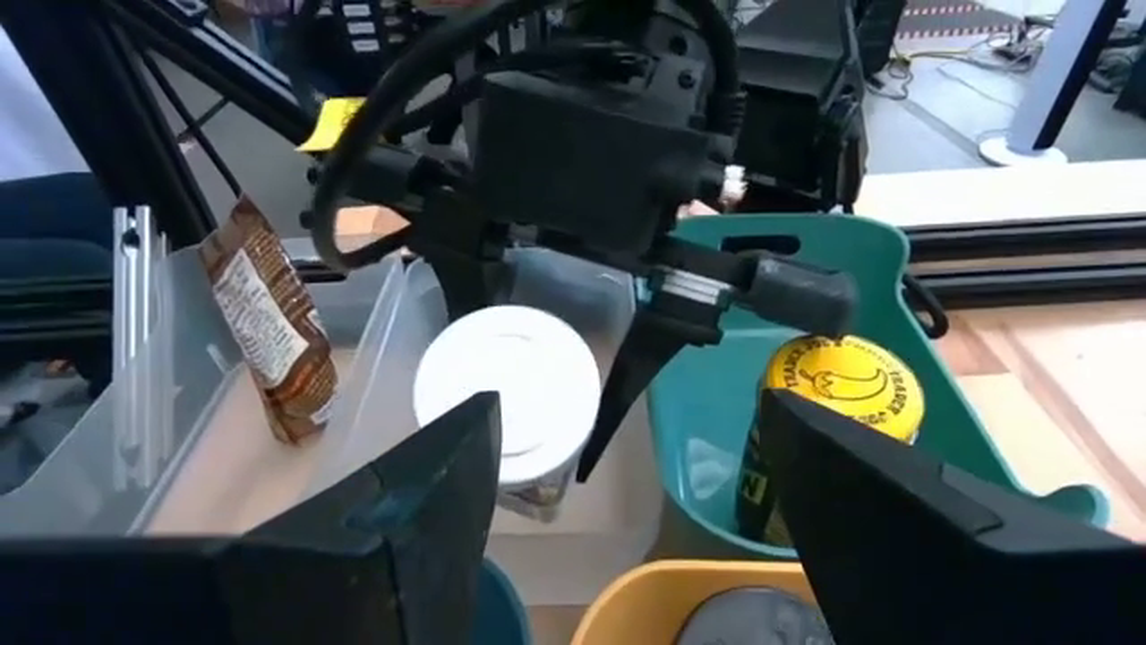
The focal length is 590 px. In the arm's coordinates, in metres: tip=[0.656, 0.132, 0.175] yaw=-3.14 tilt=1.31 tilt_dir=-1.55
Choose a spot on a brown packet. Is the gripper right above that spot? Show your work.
Brown packet: pixel (269, 323)
Spot straight below the gripper: below the picture
Gap right in the picture ≈ -0.163 m
Gap up in the picture ≈ 0.152 m
Picture right, in the arm's axes = (cos(yaw), sin(yaw)) = (cos(-3.14), sin(-3.14)) = (-1.000, -0.002)
Picture up, in the arm's axes = (-sin(yaw), cos(yaw)) = (0.002, -1.000)
Move = gap right * picture right + gap up * picture up = -0.163 * (-1.000, -0.002) + 0.152 * (0.002, -1.000) = (0.163, -0.152) m
Goal = tip + move = (0.656, 0.132) + (0.163, -0.152) = (0.819, -0.020) m
Distance to move = sqrt(0.163^2 + (-0.152)^2) = 0.223 m
Lined up (within 0.02 m)? 0.223 >= 0.02, so no
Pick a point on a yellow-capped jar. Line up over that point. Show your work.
Yellow-capped jar: pixel (842, 389)
Spot straight below the gripper: below the picture
Gap right in the picture ≈ 0.071 m
Gap up in the picture ≈ 0.058 m
Picture right, in the arm's axes = (cos(yaw), sin(yaw)) = (cos(-3.14), sin(-3.14)) = (-1.000, -0.002)
Picture up, in the arm's axes = (-sin(yaw), cos(yaw)) = (0.002, -1.000)
Move = gap right * picture right + gap up * picture up = 0.071 * (-1.000, -0.002) + 0.058 * (0.002, -1.000) = (-0.071, -0.058) m
Goal = tip + move = (0.656, 0.132) + (-0.071, -0.058) = (0.585, 0.074) m
Distance to move = sqrt((-0.071)^2 + (-0.058)^2) = 0.092 m
Already lined up (within 0.02 m)? 0.092 >= 0.02, so no
